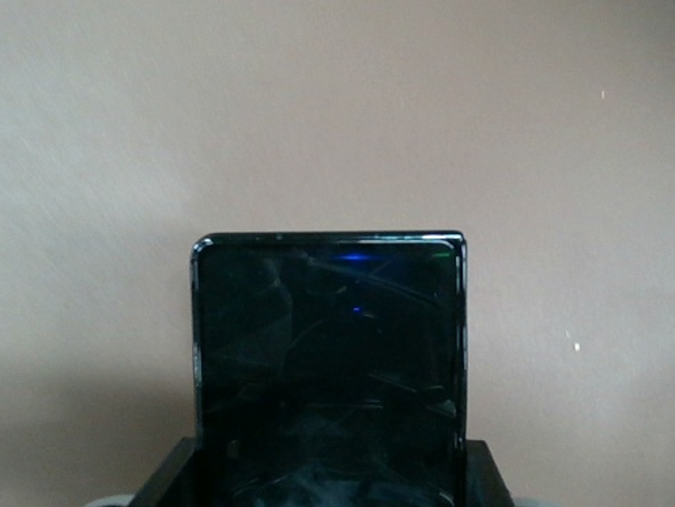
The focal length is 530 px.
### Let me know the depth of the slab at (328, 405). Give it in cm. A rough figure will do. Number only.
13

### The spot at pixel (455, 45) or the spot at pixel (271, 22): which one is farther away from the camera?
spot at pixel (455, 45)

### What distance is the spot at pixel (161, 102) from the camera at in cm? A rough figure will do. Number only.
19

